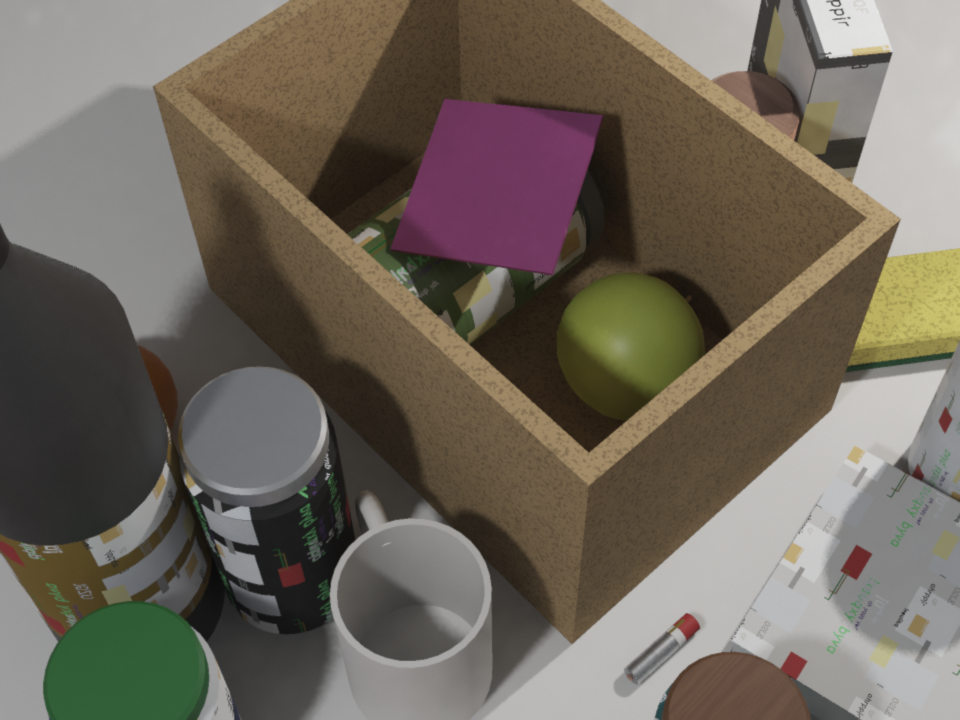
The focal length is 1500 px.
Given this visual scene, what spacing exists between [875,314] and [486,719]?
1.013 ft

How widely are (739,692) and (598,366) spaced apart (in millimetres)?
203

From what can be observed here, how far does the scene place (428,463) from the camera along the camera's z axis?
75.3 cm

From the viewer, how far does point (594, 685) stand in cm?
74.0

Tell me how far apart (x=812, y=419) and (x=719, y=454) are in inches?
4.29

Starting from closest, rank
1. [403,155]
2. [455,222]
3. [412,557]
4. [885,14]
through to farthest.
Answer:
[412,557], [455,222], [403,155], [885,14]

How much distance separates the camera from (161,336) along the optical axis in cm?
85.5

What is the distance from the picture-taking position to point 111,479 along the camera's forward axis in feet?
1.944

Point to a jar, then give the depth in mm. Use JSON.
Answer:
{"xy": [268, 494], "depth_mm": 632}

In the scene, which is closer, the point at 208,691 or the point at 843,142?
the point at 208,691

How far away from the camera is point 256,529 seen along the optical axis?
0.651 metres

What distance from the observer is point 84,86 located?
95.9cm

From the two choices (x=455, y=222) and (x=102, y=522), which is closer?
(x=102, y=522)

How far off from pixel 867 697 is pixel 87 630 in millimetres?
357

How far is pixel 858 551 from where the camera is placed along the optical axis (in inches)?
29.26

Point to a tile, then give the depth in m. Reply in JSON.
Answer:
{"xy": [498, 185], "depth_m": 0.764}

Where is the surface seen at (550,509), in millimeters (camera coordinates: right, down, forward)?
(31, 66, 659)

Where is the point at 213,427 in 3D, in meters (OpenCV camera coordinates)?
(-0.115, 0.029, 0.645)

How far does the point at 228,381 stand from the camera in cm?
65.8
